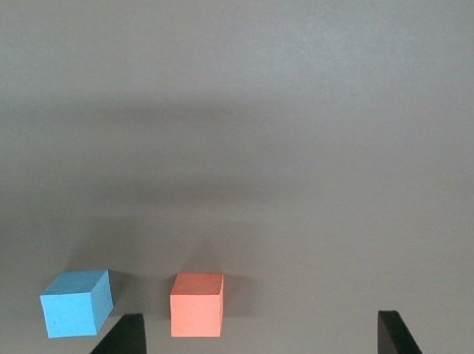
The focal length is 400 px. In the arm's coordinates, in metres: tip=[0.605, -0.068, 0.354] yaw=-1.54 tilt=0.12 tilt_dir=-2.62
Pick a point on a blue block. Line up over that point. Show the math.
Blue block: at (77, 301)
Spot straight below the gripper: (260, 159)
Error right in the picture ≈ -0.225 m
Error up in the picture ≈ -0.157 m
Picture right, in the arm's axes = (cos(yaw), sin(yaw)) = (cos(-1.54), sin(-1.54)) = (0.031, -1.000)
Picture up, in the arm's axes = (-sin(yaw), cos(yaw)) = (1.000, 0.031)
Move = error right × picture right + error up × picture up = -0.225 × (0.031, -1.000) + (-0.157) × (1.000, 0.031) = (-0.164, 0.220) m
Target = tip + move = (0.605, -0.068) + (-0.164, 0.220) = (0.441, 0.152) m
Distance to move = √((-0.164)² + 0.220²) = 0.274 m
Already lined up (within 0.02 m)? 0.274 ≥ 0.02, so no
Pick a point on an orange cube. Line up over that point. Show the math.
Orange cube: at (198, 293)
Spot straight below the gripper: (260, 159)
Error right in the picture ≈ -0.083 m
Error up in the picture ≈ -0.160 m
Picture right, in the arm's axes = (cos(yaw), sin(yaw)) = (cos(-1.54), sin(-1.54)) = (0.031, -1.000)
Picture up, in the arm's axes = (-sin(yaw), cos(yaw)) = (1.000, 0.031)
Move = error right × picture right + error up × picture up = -0.083 × (0.031, -1.000) + (-0.160) × (1.000, 0.031) = (-0.163, 0.078) m
Target = tip + move = (0.605, -0.068) + (-0.163, 0.078) = (0.442, 0.010) m
Distance to move = √((-0.163)² + 0.078²) = 0.181 m
Already lined up (within 0.02 m)? 0.181 ≥ 0.02, so no
